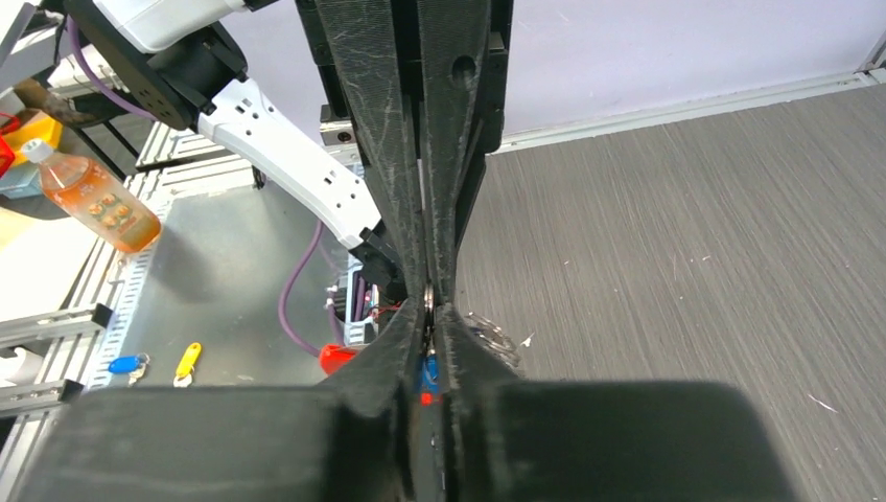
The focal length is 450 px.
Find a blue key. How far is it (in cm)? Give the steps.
Position in the image: (124, 365)
Opposite edges: (107, 367), (144, 362)
Span in the image = √((144 − 107)² + (367 − 362)²) = 37 px
Real span ≈ 5.3 cm
Distance from the camera = focal length × real span ÷ span in the image = 450 × 5.3 ÷ 37 = 64.5 cm
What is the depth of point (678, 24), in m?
0.65
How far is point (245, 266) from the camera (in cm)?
68.2
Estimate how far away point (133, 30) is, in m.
0.34
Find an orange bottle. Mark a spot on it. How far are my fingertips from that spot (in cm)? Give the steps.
Where the fingertips would meet: at (428, 311), depth ≈ 14.9 cm
Orange bottle: at (82, 187), depth ≈ 62.4 cm
Forward = object depth − fingertip depth = 62.4 − 14.9 = 47.5 cm
Right of the fingertips ≈ -49.3 cm
Down from the fingertips ≈ -11.4 cm
Distance = √(forward² + right² + down²) = √(47.5² + (-49.3)² + (-11.4)²) = 69.4 cm
